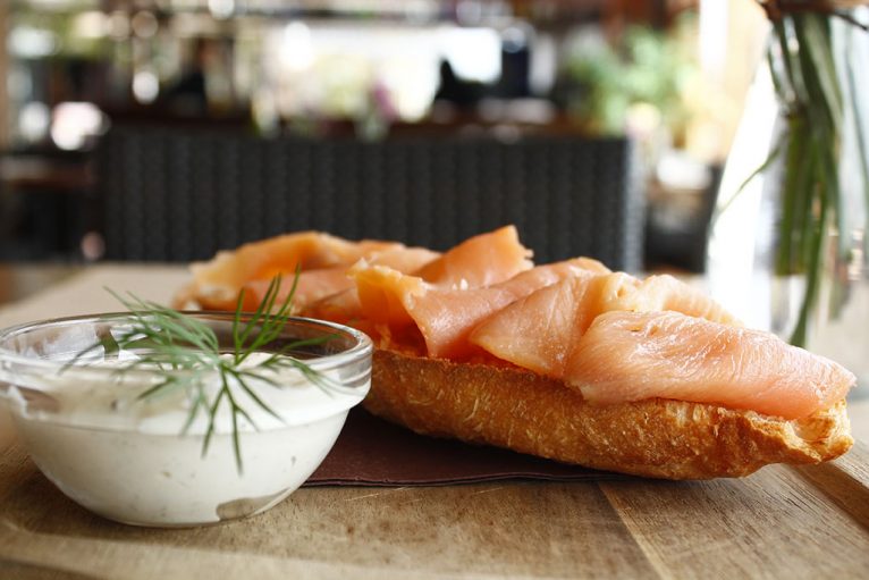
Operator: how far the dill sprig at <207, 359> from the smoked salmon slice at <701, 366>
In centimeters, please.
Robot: 10.7 centimeters.
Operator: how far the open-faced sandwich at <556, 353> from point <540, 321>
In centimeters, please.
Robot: 0.8 centimeters.
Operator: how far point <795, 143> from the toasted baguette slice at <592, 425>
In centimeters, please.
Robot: 15.5 centimeters.
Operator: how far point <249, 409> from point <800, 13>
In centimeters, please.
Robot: 22.3 centimeters.
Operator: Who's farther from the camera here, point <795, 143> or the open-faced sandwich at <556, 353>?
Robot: Point <795, 143>.
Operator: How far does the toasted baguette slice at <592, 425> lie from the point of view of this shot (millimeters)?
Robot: 326 millimeters.
